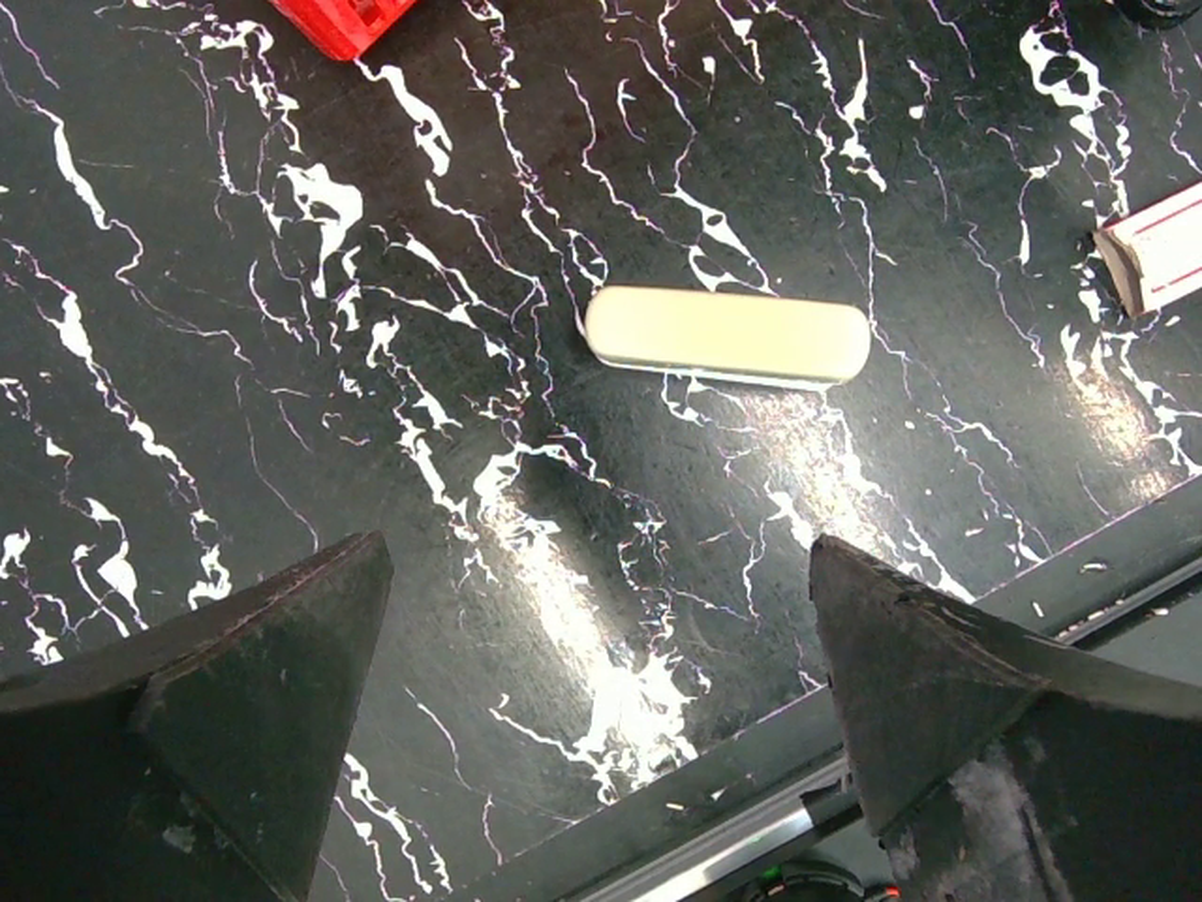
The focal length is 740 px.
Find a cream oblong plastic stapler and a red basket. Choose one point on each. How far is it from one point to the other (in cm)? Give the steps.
Cream oblong plastic stapler: pixel (761, 339), depth: about 26.4 cm
Red basket: pixel (335, 36), depth: about 27.8 cm
Offset across the image: about 19.9 cm
Depth offset = 27.8 - 26.4 = 1.4 cm
Distance = sqrt(offset across the image^2 + depth offset^2) = sqrt(19.9^2 + 1.4^2) = 19.9 cm
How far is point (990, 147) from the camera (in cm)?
31.0
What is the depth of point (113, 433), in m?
0.320
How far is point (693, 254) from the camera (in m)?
0.313
